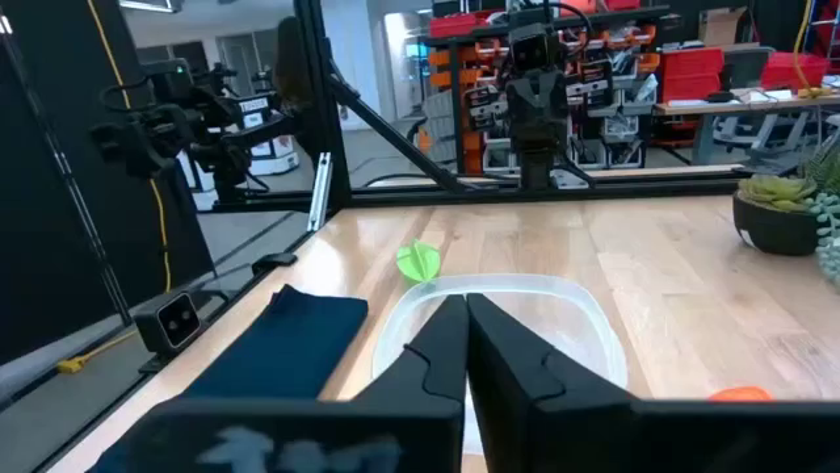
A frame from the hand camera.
In the picture from the camera on the wrist, what's the up/down difference between the tupperware at column 567, row 326 and the gripper's direction line?
Answer:
down 0.148 m
How far is it, along the gripper's heading, from the fingertips to the tupperware at column 567, row 326?
Answer:
0.226 m
side-to-side offset of the tupperware at column 567, row 326 from fingertips
Answer:
right 0.117 m
